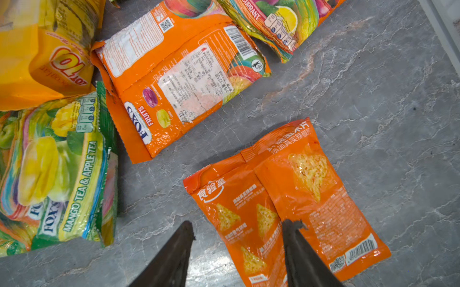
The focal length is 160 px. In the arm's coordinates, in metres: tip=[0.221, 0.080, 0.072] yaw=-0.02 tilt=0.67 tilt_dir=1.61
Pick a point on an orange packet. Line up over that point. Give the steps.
Orange packet: pixel (181, 61)
Spot straight below the gripper: (236, 214)
Error right in the picture ≈ -0.051 m
Error up in the picture ≈ 0.126 m
Picture right, in the arm's axes = (cos(yaw), sin(yaw)) = (cos(-0.02), sin(-0.02)) = (1.000, -0.020)
Picture up, in the arm's axes = (-sin(yaw), cos(yaw)) = (0.020, 1.000)
Move = error right × picture right + error up × picture up = -0.051 × (1.000, -0.020) + 0.126 × (0.020, 1.000) = (-0.048, 0.127) m
Target = tip + move = (0.221, 0.080) + (-0.048, 0.127) = (0.173, 0.207) m
Distance to move = √((-0.048)² + 0.127²) = 0.136 m
Already lined up (within 0.02 m)? 0.136 ≥ 0.02, so no
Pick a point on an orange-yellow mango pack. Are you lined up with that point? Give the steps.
Orange-yellow mango pack: pixel (47, 29)
Spot straight below the gripper: (236, 214)
Error right in the picture ≈ -0.148 m
Error up in the picture ≈ 0.134 m
Picture right, in the arm's axes = (cos(yaw), sin(yaw)) = (cos(-0.02), sin(-0.02)) = (1.000, -0.020)
Picture up, in the arm's axes = (-sin(yaw), cos(yaw)) = (0.020, 1.000)
Move = error right × picture right + error up × picture up = -0.148 × (1.000, -0.020) + 0.134 × (0.020, 1.000) = (-0.145, 0.137) m
Target = tip + move = (0.221, 0.080) + (-0.145, 0.137) = (0.076, 0.217) m
Distance to move = √((-0.145)² + 0.137²) = 0.199 m
Lined up (within 0.02 m)? 0.199 ≥ 0.02, so no
